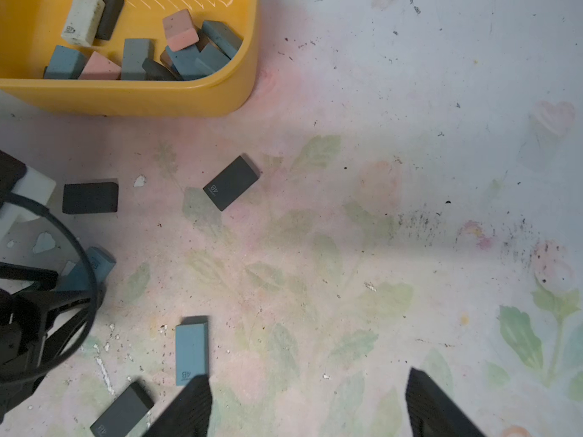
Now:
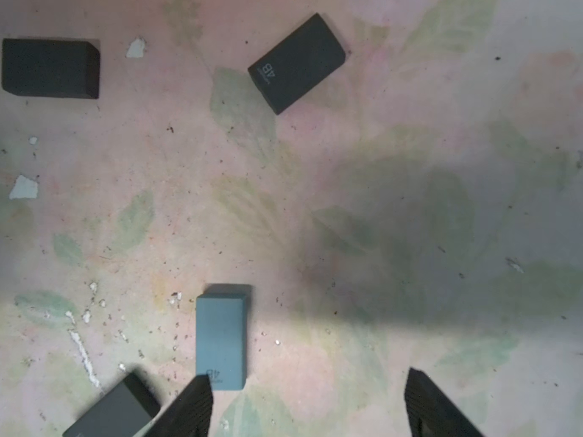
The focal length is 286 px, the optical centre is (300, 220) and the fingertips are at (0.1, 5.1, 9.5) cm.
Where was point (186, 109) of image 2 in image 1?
[169, 212]
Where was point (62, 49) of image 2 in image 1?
[97, 186]
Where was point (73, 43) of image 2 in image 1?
[103, 183]
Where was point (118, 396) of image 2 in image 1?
[126, 396]
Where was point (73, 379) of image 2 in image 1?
[97, 390]
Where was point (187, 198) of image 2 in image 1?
[170, 265]
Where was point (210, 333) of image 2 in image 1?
[184, 349]
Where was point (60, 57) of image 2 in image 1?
[96, 190]
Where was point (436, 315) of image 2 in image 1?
[326, 323]
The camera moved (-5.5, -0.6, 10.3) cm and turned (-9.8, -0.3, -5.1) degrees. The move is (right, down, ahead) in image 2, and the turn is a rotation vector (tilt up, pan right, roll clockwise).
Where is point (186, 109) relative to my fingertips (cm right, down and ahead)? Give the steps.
Same point in image 1: (169, 212)
Lens distortion: small, but non-square pixels can throw off triangulation
Depth by eye ≈ 15.5 cm
Right of the camera ≈ -6.2 cm
Down from the camera ≈ -5.7 cm
Offset = (right, down, depth) − fingertips = (-6.2, -5.7, 15.5) − (0.1, 5.1, 9.5) = (-6.3, -10.8, 6.0) cm
If I closed now, would that point be between the fingertips? no
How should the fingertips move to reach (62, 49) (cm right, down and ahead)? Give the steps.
Same point in image 1: (97, 186)
Lens distortion: small, but non-square pixels can throw off triangulation
Depth by eye ≈ 14.6 cm
Right of the camera ≈ -12.2 cm
Down from the camera ≈ -8.2 cm
Offset = (right, down, depth) − fingertips = (-12.2, -8.2, 14.6) − (0.1, 5.1, 9.5) = (-12.3, -13.3, 5.1) cm
If I closed now, would that point be between the fingertips? no
